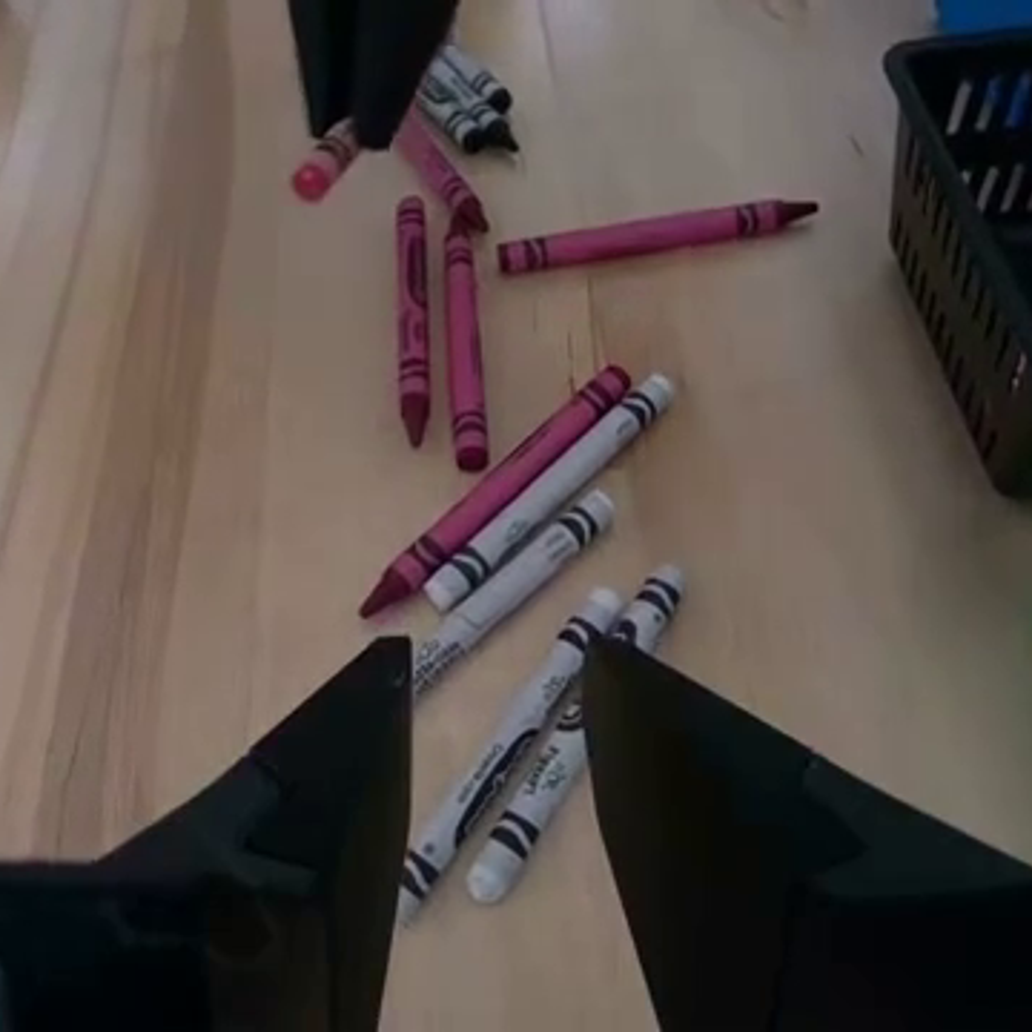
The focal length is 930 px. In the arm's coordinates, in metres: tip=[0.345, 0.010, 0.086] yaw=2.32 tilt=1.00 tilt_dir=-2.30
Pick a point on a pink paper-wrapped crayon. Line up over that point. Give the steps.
Pink paper-wrapped crayon: at (411, 216)
Spot straight below the gripper: (538, 894)
Offset right in the image ≈ -0.023 m
Offset up in the image ≈ 0.196 m
Image right, in the arm's axes = (cos(yaw), sin(yaw)) = (cos(2.32), sin(2.32)) = (-0.681, 0.732)
Image up, in the arm's axes = (-sin(yaw), cos(yaw)) = (-0.732, -0.681)
Move = offset right * image right + offset up * image up = -0.023 * (-0.681, 0.732) + 0.196 * (-0.732, -0.681) = (-0.128, -0.150) m
Goal = tip + move = (0.345, 0.010) + (-0.128, -0.150) = (0.217, -0.140) m
Length of the move = sqrt((-0.128)^2 + (-0.150)^2) = 0.197 m
Lined up to begin with (within 0.02 m)? 0.197 >= 0.02, so no
